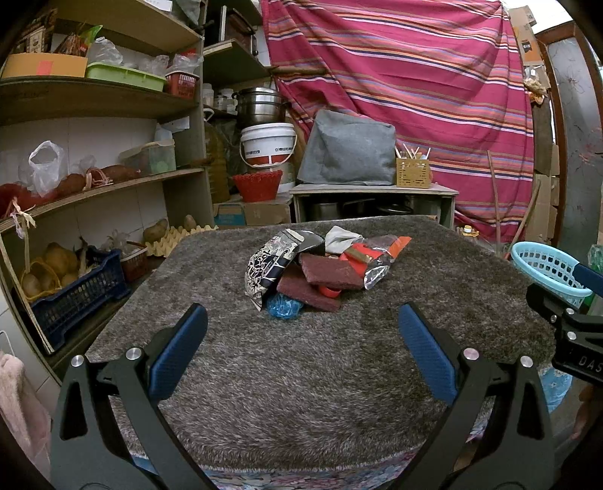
> The spot at pixel (155, 314) is it farther from camera than the spot at pixel (248, 365)?
Yes.
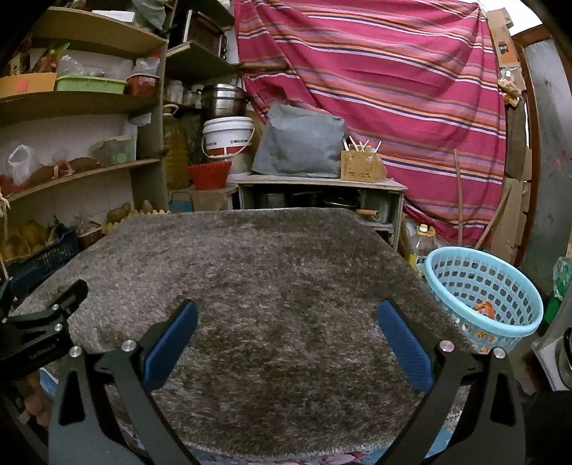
> The spot at pixel (119, 273) is it farther from camera than the spot at pixel (157, 372)?
Yes.
